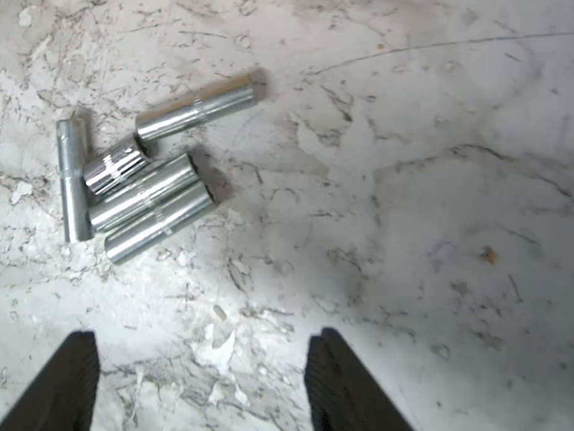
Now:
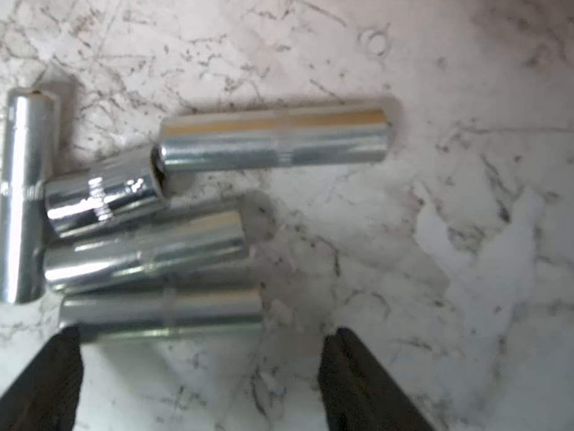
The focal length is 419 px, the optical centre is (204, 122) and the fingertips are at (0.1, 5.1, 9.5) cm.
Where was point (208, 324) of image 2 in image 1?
[186, 226]
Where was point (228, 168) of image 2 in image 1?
[176, 131]
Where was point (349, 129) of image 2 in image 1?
[234, 91]
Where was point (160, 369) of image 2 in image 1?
[171, 275]
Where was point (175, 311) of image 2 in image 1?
[166, 223]
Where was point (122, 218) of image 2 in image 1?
[126, 174]
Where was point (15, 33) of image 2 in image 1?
[56, 95]
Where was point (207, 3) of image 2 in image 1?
[151, 49]
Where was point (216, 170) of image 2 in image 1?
[170, 134]
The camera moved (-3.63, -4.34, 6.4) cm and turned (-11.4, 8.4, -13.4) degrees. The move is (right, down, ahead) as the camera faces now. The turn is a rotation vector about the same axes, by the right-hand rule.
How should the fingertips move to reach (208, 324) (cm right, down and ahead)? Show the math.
Same point in image 1: (186, 226)
Lens distortion: small
Corrected for the turn = (186, 226) rotated by (11.4, -8.4, 13.4) degrees = (111, 128)
Disparity in y = 128 - 324 = -196 px
Pixels from centre = 128 - 122 = 6 px
Depth = (focal length * move down - pixels from centre * move ahead) / disparity = (419 * (-4.34) - 6 * 6.4) / (-196) = (-1818.46 - 38.4) / (-196) = -1856.86 / (-196) = 9.5 cm
Right of the camera ≈ 0.1 cm
Down from the camera ≈ 4.3 cm
From the fingertips = (right, down, depth) - fingertips = (0.1, 4.3, 9.5) - (0.1, 5.1, 9.5) = (0.0, -0.8, 0.0) cm
Would closing now pinch that exact spot? yes
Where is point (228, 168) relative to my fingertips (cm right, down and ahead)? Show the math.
Same point in image 1: (176, 131)
Lens distortion: small
Corrected for the turn = (176, 131) rotated by (11.4, -8.4, 13.4) degrees = (121, 32)
Disparity in y = 32 - 168 = -136 px
Pixels from centre = 32 - 122 = -90 px
Depth = (focal length * move down - pixels from centre * move ahead) / disparity = (419 * (-4.34) - (-90) * 6.4) / (-136) = (-1818.46 - (-576)) / (-136) = -1242.46 / (-136) = 9.1 cm
Right of the camera = (x - centre x) * depth / focal length = (228 - 204) * 9.1 / 419 = 0.5 cm
Down from the camera = (y - centre y) * depth / focal length = (168 - 122) * 9.1 / 419 = 1.0 cm
From the fingertips = (right, down, depth) - fingertips = (0.5, 1.0, 9.1) - (0.1, 5.1, 9.5) = (0.4, -4.1, -0.4) cm
Would closing now pinch that exact spot? no
